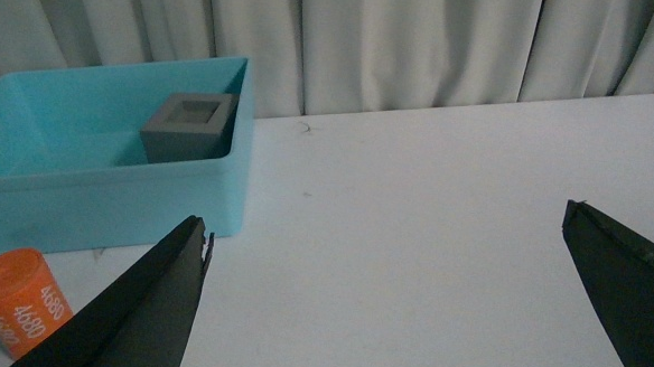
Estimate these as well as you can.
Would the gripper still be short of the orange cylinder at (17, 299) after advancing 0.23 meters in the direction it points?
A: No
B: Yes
A: No
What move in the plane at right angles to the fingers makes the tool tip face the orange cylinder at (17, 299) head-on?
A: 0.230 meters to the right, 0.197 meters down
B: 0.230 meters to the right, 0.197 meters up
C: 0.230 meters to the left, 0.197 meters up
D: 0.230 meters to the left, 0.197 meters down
D: 0.230 meters to the left, 0.197 meters down
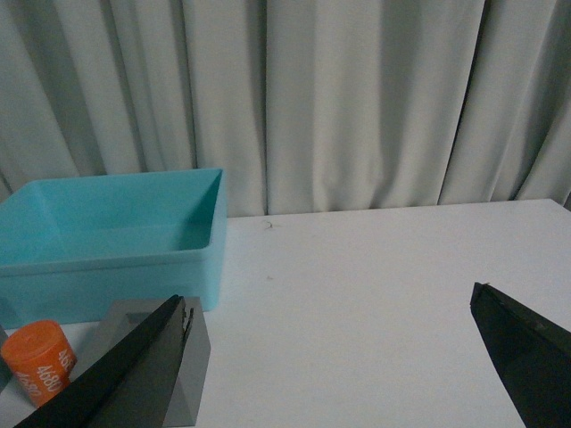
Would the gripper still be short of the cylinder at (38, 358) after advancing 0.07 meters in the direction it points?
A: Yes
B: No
A: Yes
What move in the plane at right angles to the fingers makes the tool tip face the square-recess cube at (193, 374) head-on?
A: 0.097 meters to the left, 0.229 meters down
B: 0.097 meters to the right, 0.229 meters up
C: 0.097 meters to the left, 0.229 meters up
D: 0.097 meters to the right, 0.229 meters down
A: 0.097 meters to the left, 0.229 meters down
